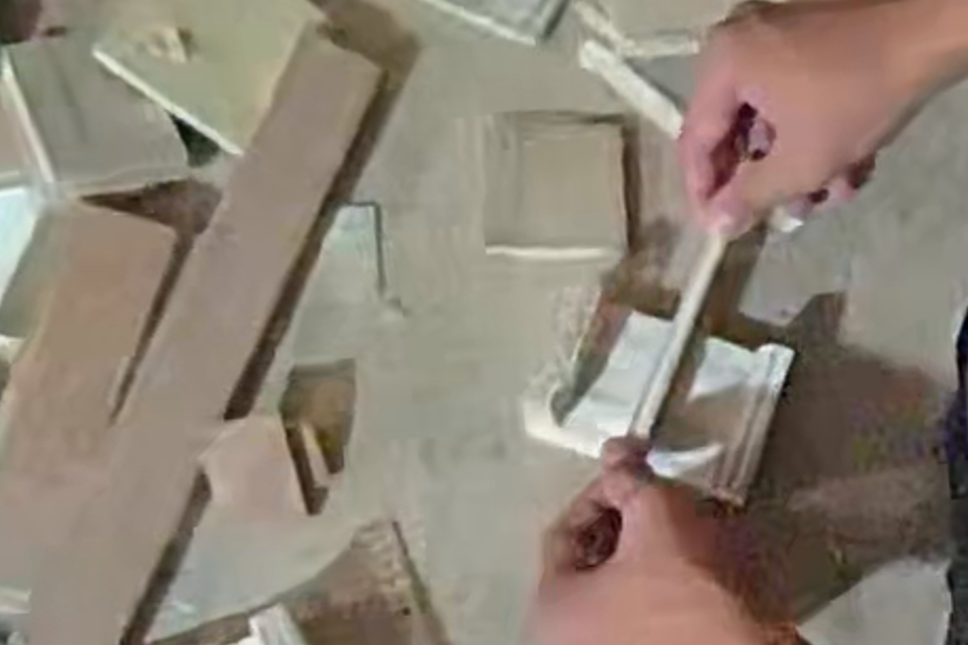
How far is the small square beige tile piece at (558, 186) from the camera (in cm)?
64.8
